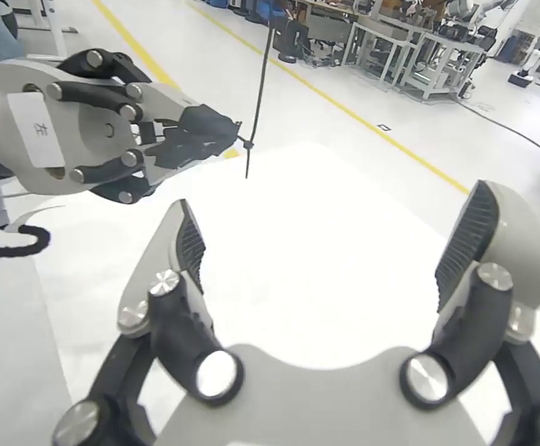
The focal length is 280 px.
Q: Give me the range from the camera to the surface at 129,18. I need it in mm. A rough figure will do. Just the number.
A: 3185
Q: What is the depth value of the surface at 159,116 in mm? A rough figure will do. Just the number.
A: 156
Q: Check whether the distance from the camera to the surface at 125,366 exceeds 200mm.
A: no
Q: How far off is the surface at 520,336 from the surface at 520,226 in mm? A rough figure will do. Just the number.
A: 28
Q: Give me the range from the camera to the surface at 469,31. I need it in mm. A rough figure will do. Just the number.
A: 2867
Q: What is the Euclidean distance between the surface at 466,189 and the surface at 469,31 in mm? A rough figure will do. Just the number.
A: 2681
